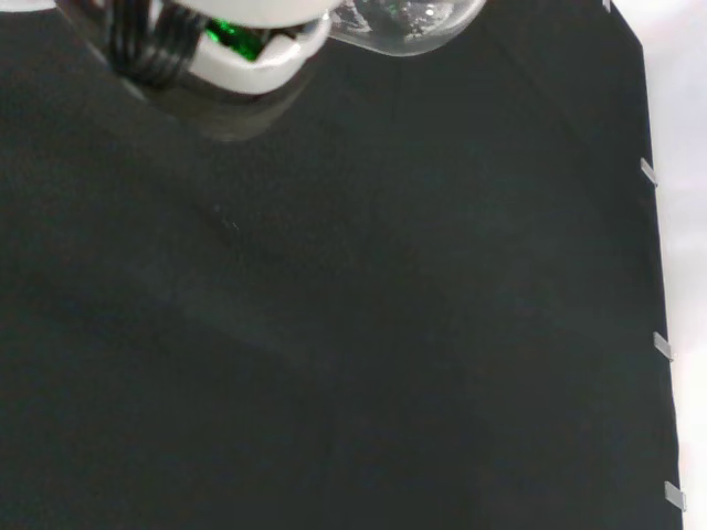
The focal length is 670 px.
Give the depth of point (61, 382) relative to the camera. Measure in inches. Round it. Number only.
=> 11
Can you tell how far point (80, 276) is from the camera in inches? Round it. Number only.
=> 12
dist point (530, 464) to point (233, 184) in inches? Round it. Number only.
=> 13
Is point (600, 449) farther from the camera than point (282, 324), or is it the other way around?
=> point (600, 449)
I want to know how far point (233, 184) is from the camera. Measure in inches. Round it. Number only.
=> 15
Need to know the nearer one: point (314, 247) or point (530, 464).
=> point (314, 247)
